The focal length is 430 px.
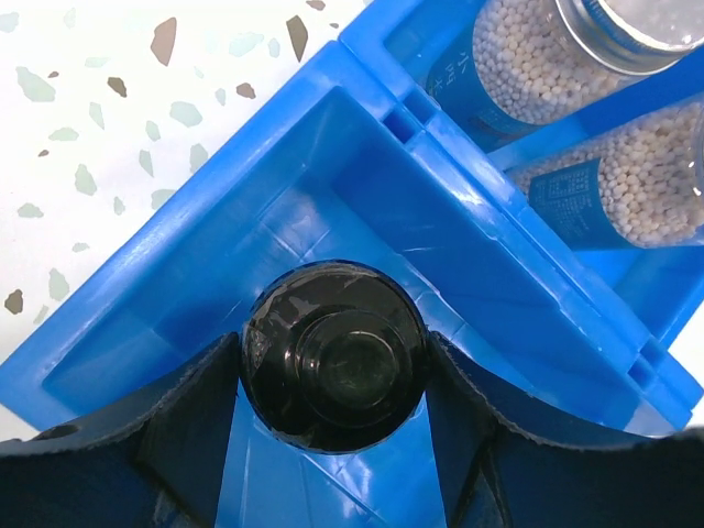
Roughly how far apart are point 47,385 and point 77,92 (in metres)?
0.173

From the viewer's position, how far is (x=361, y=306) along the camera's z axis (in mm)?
123

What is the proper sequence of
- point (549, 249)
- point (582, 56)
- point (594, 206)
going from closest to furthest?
point (582, 56), point (549, 249), point (594, 206)

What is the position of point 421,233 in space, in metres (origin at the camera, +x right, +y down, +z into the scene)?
(0.029, -0.016, 0.202)

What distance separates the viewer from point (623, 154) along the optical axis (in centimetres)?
17.6

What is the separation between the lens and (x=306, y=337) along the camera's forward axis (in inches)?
4.45

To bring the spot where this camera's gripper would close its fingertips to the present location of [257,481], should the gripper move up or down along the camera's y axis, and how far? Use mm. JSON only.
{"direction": "down", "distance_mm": 64}

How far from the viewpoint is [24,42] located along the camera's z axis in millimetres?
221

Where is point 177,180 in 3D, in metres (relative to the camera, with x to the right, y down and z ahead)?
(-0.101, -0.048, 0.237)

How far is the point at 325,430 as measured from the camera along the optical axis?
0.114 meters

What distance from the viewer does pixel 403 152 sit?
15.0cm

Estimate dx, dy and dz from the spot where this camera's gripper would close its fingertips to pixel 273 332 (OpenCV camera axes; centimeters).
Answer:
(-1.6, -0.6, -2.9)

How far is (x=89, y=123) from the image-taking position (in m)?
0.227

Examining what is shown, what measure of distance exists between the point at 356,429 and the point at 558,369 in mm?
143

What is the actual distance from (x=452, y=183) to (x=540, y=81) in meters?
0.050

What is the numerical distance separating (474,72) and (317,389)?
142mm

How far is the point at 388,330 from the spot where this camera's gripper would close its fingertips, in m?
0.040

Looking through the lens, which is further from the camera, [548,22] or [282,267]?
[282,267]

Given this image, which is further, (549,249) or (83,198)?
(83,198)

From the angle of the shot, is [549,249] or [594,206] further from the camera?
[594,206]

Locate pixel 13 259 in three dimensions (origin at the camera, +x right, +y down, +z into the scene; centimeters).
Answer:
(-17.9, -0.4, 22.0)

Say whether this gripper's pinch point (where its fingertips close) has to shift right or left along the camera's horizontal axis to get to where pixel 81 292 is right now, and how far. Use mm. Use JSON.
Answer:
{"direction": "left", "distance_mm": 75}

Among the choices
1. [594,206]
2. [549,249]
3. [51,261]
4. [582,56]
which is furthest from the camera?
[51,261]

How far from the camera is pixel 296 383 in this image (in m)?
0.113

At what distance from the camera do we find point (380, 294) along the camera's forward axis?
12.7cm

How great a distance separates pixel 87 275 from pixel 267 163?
0.142m

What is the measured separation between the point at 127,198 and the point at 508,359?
0.242 meters
